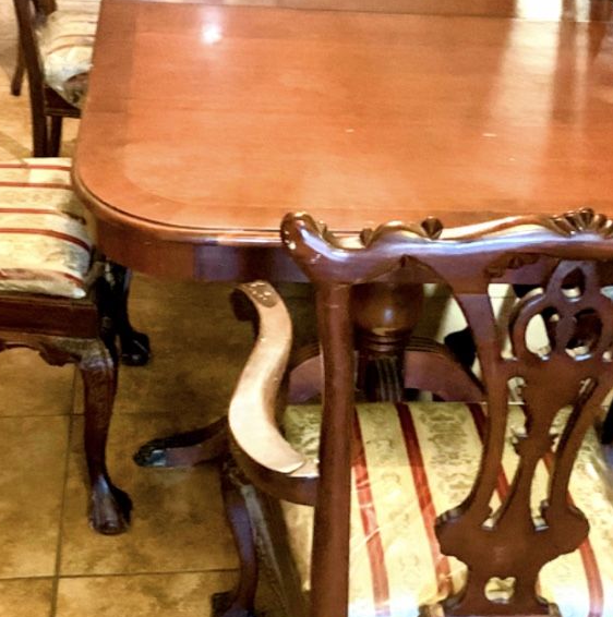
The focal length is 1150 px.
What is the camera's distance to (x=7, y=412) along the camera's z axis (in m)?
2.19

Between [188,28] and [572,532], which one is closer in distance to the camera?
[572,532]

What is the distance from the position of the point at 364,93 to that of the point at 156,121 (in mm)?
319

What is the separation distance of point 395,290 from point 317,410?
23 cm

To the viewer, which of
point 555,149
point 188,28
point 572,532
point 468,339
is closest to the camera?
point 572,532

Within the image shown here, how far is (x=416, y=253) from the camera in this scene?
929mm

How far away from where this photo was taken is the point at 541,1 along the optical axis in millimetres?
2080

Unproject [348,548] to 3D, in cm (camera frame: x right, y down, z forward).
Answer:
(4, 24, 117)

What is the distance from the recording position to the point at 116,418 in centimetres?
220

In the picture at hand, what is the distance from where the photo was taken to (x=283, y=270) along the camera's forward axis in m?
1.35

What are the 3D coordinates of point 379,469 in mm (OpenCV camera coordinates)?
(86, 190, 1370)

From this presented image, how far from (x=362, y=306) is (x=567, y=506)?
0.54 metres

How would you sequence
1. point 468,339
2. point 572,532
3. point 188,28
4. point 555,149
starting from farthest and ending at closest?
point 468,339 → point 188,28 → point 555,149 → point 572,532

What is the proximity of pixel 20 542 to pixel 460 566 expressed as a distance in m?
0.90

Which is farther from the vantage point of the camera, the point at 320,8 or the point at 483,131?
the point at 320,8

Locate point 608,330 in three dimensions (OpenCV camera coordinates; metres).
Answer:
(0.26, 0.02, 1.00)

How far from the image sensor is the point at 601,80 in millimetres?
1754

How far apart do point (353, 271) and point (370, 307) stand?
696 millimetres

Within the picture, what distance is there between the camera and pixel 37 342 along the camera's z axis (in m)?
1.78

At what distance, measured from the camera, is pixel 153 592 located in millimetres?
1829

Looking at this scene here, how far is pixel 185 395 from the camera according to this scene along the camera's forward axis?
88.9 inches

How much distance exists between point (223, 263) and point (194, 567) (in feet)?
2.38

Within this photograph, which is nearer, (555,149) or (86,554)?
(555,149)
